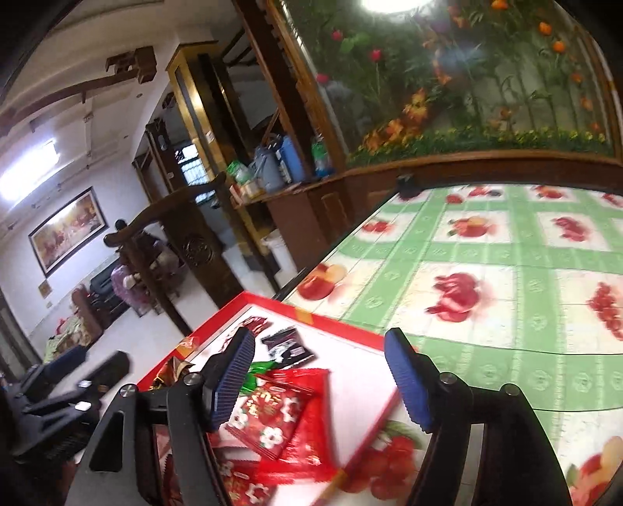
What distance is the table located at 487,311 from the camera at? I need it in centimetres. About 20.6 centimetres.
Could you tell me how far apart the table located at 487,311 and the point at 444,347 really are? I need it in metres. About 0.067 metres apart.
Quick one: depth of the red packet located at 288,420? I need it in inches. The depth is 6.1 inches.
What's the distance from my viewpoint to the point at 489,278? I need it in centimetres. It's 24.2 centimetres away.
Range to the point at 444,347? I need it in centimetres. Somewhere near 19.7 centimetres.
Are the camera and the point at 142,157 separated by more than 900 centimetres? nope
